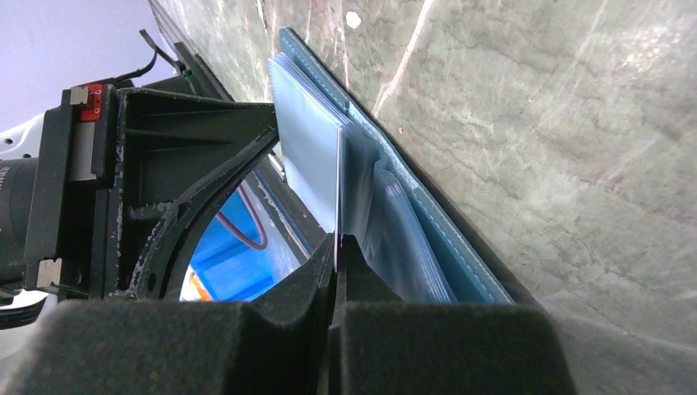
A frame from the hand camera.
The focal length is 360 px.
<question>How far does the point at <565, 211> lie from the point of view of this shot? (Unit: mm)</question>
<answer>74 mm</answer>
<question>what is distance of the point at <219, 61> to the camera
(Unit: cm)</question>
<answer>31.9 cm</answer>
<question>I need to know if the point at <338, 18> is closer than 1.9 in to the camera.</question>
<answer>No</answer>
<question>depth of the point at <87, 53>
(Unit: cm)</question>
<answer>58.8 cm</answer>
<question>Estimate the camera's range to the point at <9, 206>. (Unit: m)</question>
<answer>0.141 m</answer>
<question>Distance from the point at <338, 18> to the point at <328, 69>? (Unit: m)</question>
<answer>0.024 m</answer>
